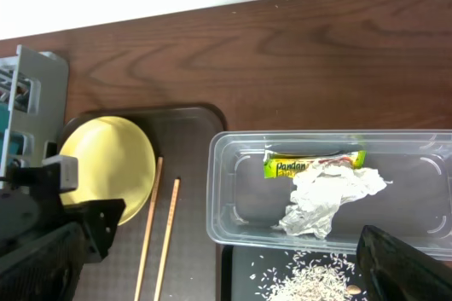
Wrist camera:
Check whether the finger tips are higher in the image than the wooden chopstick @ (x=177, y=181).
no
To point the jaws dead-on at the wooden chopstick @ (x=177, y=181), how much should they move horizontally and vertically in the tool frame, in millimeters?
66 millimeters to the left and 164 millimeters down
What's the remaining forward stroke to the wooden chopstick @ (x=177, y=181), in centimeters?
31.1 centimeters
